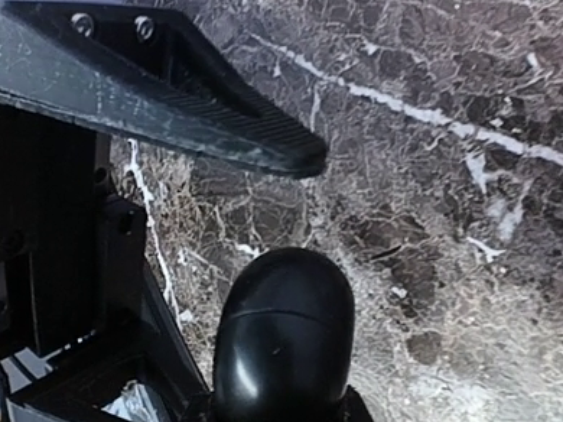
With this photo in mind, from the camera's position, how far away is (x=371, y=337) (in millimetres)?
229

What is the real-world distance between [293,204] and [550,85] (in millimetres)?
150

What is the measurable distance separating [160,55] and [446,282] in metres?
0.153

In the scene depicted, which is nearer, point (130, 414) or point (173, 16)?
point (173, 16)

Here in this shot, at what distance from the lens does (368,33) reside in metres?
0.263

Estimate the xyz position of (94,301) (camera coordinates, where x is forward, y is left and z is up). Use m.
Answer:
(0.170, 0.068, -0.034)

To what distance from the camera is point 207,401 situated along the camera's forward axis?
0.089m

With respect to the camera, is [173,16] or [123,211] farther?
[123,211]

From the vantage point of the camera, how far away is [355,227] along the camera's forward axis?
24.7cm

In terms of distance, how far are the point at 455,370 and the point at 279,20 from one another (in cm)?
24.3

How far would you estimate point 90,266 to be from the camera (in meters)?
0.163

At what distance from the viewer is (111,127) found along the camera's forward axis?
0.094 meters

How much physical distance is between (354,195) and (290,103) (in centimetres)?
7.8

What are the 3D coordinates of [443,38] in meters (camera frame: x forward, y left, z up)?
(0.229, -0.082, 0.085)

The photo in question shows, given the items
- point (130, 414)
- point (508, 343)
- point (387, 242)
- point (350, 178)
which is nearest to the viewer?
point (508, 343)

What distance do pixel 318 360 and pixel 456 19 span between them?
20.7 centimetres

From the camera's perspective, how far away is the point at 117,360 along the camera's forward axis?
165 millimetres

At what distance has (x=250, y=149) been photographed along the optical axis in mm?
92

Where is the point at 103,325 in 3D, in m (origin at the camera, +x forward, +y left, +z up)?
(0.173, 0.066, -0.044)

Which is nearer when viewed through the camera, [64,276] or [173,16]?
[173,16]

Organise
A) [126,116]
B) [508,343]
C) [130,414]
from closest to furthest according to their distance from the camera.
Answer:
1. [126,116]
2. [508,343]
3. [130,414]

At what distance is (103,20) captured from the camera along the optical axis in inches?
4.42
